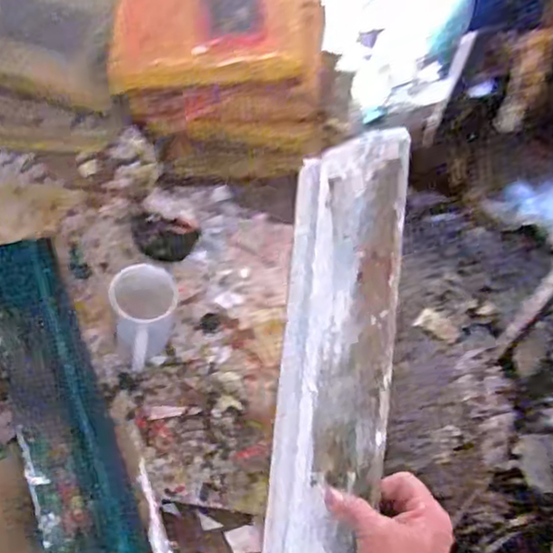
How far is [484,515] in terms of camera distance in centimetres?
150.3

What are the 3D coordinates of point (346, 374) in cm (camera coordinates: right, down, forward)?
(6.0, 8.8, 60.3)

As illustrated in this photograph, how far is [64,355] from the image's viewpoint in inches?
30.95

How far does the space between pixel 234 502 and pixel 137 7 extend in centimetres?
66.7

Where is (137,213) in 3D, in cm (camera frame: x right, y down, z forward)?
(-20.6, -9.1, 99.2)

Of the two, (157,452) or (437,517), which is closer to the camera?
(437,517)

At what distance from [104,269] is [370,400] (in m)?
0.485

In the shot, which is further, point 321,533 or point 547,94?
point 547,94

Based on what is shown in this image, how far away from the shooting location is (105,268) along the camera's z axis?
0.928 meters

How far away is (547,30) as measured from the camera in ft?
5.887

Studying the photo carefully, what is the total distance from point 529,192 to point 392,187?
1.520 metres

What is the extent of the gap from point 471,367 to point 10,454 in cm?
128.7

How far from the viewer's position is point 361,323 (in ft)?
2.021

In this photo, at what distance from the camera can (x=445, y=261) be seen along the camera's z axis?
6.032ft

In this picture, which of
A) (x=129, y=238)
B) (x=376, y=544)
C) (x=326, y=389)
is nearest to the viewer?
(x=376, y=544)

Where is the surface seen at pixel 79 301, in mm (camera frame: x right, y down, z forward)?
(-266, 31, 877)

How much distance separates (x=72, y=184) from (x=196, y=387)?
438 millimetres

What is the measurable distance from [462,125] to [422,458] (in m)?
0.920

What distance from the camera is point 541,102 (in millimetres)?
1908

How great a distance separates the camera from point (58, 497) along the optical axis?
65.3 cm

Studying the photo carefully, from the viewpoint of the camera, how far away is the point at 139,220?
98.5 cm

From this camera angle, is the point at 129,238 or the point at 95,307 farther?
the point at 129,238

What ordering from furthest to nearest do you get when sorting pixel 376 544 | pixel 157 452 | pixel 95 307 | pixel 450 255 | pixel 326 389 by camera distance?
pixel 450 255, pixel 95 307, pixel 157 452, pixel 326 389, pixel 376 544
